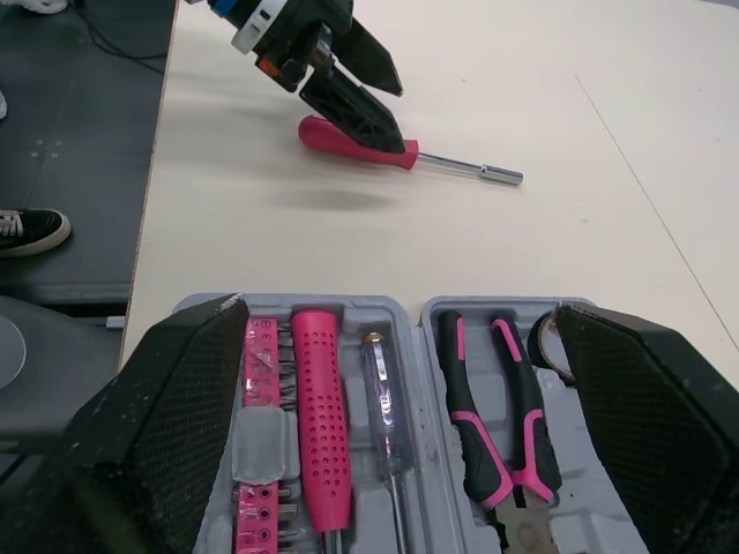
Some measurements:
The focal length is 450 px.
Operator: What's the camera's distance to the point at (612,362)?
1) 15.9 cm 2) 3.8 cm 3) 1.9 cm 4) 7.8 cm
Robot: 4
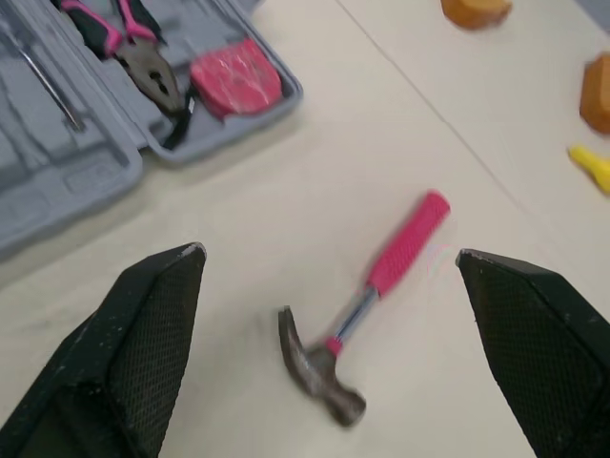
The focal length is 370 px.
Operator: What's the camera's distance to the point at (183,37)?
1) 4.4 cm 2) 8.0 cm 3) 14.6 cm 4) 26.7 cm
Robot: 4
